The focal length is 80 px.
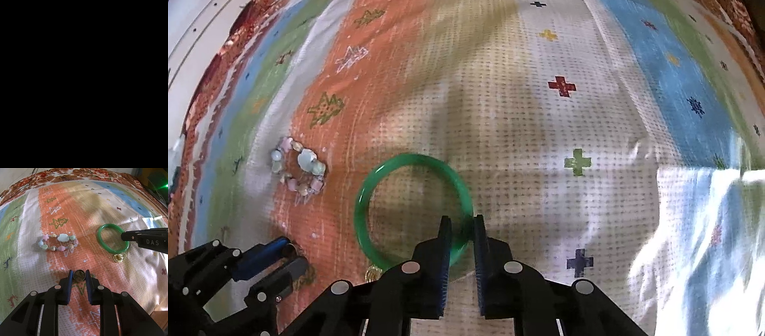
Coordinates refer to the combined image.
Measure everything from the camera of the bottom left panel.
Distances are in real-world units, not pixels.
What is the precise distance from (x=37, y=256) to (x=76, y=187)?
1.076ft

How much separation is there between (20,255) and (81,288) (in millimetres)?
131

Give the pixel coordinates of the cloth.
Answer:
(90, 206)

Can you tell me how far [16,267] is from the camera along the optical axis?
0.108 meters

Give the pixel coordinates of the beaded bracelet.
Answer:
[57,243]

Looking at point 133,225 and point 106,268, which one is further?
point 133,225

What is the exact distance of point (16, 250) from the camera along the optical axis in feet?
0.401

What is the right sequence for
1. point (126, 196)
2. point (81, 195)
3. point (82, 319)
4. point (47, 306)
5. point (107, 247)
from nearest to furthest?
point (47, 306)
point (82, 319)
point (107, 247)
point (81, 195)
point (126, 196)

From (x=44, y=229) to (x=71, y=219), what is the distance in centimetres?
6.6

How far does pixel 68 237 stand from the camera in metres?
0.145

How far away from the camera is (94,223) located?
0.553 feet

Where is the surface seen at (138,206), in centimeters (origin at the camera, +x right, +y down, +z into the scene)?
(24.8, -20.0, 24.7)

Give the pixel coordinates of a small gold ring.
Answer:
(79, 275)

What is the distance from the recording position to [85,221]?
0.556 feet

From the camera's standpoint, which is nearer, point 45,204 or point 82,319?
point 82,319

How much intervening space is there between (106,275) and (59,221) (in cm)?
14.7

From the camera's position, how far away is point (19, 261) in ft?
0.374

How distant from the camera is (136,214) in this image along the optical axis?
20.4 cm

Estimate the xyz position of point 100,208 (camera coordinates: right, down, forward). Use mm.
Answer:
(47, -124, 196)

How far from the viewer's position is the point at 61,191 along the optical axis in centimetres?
24.5
